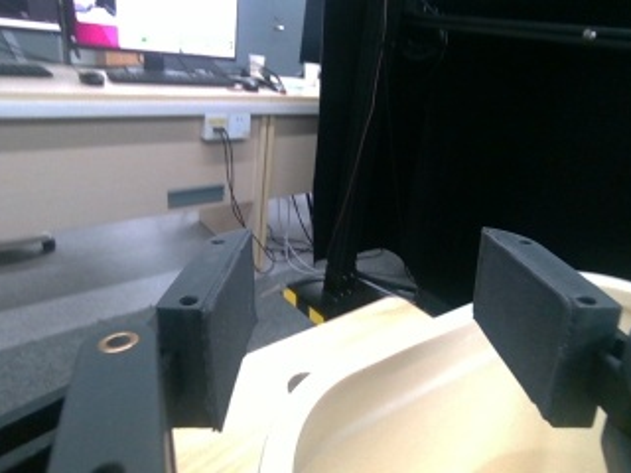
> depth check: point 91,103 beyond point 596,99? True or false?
true
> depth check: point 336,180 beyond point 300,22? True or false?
false
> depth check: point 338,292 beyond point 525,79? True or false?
true
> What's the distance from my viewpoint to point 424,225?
~1.48 metres
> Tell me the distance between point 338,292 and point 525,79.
~0.92 metres
